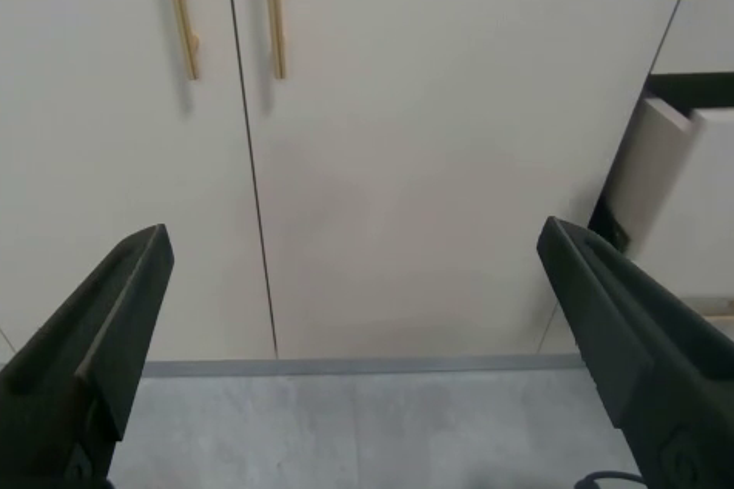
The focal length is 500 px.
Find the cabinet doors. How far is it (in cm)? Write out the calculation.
Position in the image: (415, 161)
Edges: (259, 167), (608, 167)
Span in the image = 608 - 259 = 349 px
Real span ≈ 38.8 cm
Distance from the camera = focal length · real span / span in the image = 500 · 38.8 / 349 = 55.6 cm
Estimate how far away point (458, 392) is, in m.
0.837
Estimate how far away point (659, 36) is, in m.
0.468
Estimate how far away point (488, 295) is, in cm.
68.5
